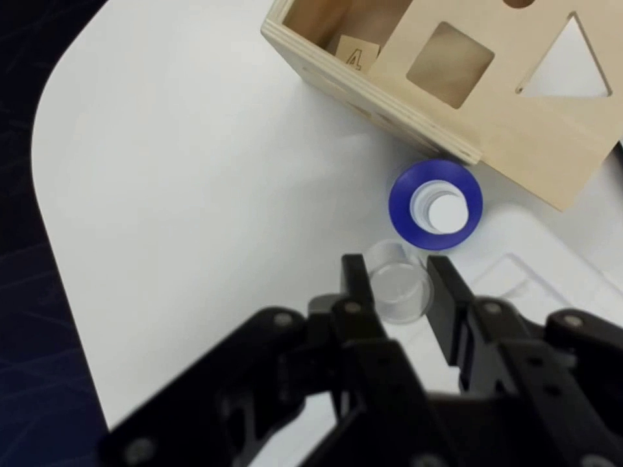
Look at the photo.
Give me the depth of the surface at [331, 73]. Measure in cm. about 26.4 cm
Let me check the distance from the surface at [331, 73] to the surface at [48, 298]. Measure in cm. about 125.7 cm
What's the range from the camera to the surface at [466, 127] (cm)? about 26.8 cm
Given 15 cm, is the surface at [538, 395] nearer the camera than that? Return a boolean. true
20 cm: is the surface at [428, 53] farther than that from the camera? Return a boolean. true
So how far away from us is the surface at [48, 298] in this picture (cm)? about 126.7 cm
